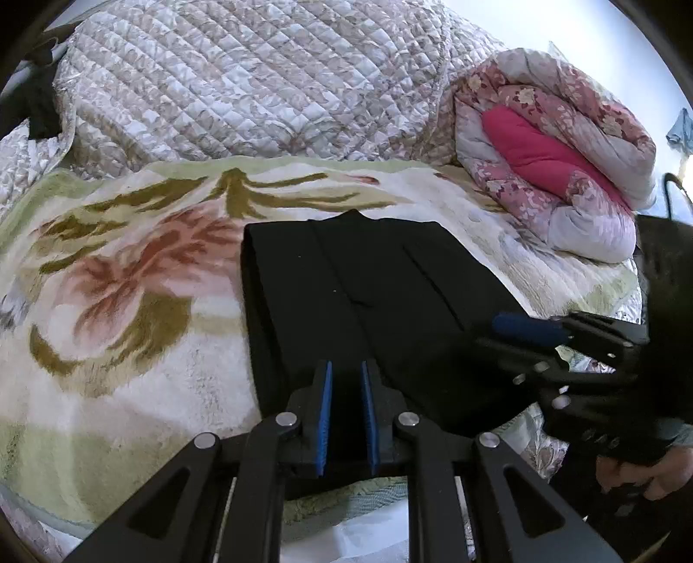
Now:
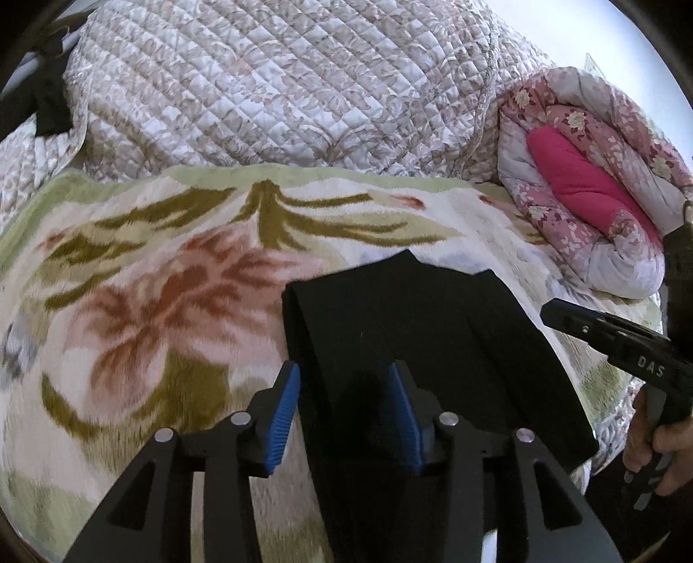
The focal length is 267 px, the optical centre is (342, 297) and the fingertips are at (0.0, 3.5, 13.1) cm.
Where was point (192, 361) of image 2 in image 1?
[162, 296]
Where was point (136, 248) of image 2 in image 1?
[120, 226]
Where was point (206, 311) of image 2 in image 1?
[177, 260]
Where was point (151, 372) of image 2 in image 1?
[127, 313]
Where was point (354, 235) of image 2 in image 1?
[309, 205]
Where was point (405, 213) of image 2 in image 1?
[357, 185]
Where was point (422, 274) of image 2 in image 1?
[366, 226]
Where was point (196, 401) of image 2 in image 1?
[161, 326]
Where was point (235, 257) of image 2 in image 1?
[204, 223]
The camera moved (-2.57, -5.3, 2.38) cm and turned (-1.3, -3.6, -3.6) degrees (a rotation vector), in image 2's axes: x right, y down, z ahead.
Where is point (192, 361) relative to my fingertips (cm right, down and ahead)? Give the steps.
Match in image 1: (162, 296)
Lens distortion: too large to triangulate
Depth: about 14.8 cm
Right of the camera: about -9.6 cm
Down from the camera: about 4.1 cm
Offset = (right, down, depth) - fingertips = (-9.6, 4.1, 14.8) - (0.0, 3.5, 13.1) = (-9.6, 0.6, 1.7) cm
Would the fingertips close on that exact spot? no
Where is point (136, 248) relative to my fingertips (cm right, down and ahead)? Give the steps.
Match in image 1: (120, 226)
Lens distortion: too large to triangulate
Depth: about 21.2 cm
Right of the camera: about -21.4 cm
Down from the camera: about -5.1 cm
Offset = (right, down, depth) - fingertips = (-21.4, -5.1, 21.2) - (0.0, 3.5, 13.1) = (-21.4, -8.6, 8.1) cm
Would the fingertips close on that exact spot? no
